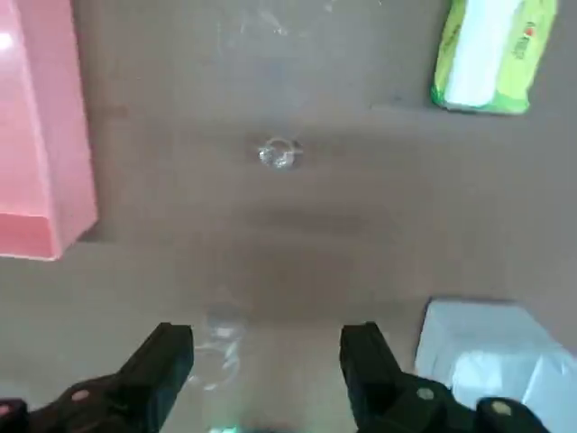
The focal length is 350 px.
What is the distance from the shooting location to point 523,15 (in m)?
0.33

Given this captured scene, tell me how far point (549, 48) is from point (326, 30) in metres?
0.26

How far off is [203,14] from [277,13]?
87 mm

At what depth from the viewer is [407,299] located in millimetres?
528

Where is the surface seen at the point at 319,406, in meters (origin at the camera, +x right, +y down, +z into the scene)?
(0.050, 0.331, 0.615)

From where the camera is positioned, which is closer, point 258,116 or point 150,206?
point 258,116

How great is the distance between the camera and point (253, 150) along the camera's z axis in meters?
0.46

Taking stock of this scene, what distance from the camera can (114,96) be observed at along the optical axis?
17.44 inches

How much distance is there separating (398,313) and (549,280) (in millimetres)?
222

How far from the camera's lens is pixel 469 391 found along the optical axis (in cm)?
53.5

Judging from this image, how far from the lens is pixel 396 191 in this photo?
468 millimetres

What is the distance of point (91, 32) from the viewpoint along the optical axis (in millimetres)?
417

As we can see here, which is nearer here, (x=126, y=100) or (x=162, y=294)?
(x=126, y=100)

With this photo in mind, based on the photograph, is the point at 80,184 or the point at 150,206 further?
the point at 150,206

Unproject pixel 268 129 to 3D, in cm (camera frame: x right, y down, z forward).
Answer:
(-3.0, -11.7, 44.8)

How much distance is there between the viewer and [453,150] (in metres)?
0.45

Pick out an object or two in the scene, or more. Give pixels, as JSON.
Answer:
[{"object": "small beaker", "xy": [278, 153]}, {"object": "larger beaker", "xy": [218, 343]}]

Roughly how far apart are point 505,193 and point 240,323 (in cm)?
42.9
